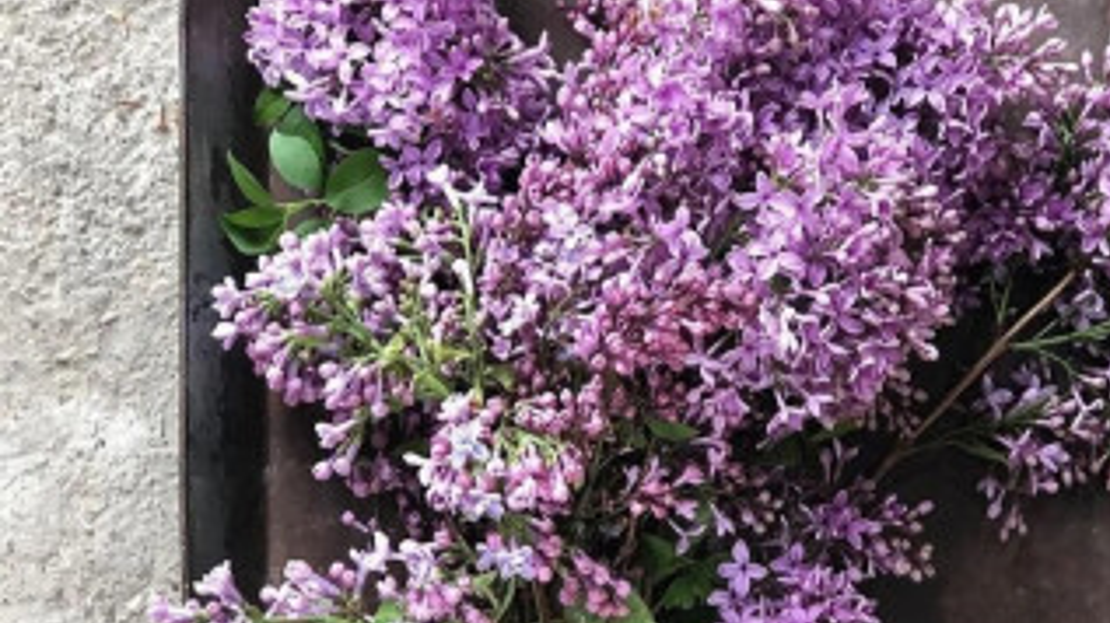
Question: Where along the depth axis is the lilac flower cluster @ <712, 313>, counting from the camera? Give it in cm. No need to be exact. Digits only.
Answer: 64

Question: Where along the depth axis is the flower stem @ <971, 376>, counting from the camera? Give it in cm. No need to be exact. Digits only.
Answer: 74

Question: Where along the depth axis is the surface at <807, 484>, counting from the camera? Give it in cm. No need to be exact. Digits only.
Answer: 74

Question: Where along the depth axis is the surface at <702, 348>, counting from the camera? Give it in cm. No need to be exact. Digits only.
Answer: 67

